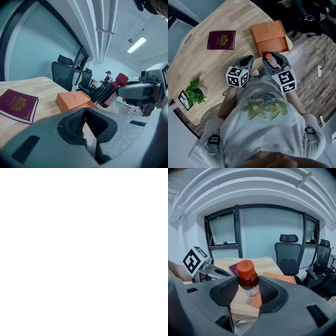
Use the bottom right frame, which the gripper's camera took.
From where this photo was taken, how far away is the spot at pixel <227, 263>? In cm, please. Roughly 67.7 centimeters
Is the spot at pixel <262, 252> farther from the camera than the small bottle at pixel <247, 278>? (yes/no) Yes
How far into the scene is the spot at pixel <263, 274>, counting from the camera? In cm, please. Roughly 36.6 centimeters
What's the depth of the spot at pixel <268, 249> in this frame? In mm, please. Roughly 1164 millimeters
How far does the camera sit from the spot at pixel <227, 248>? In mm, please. Roughly 1107 millimeters
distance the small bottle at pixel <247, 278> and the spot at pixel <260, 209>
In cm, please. Roughly 127.3 centimeters
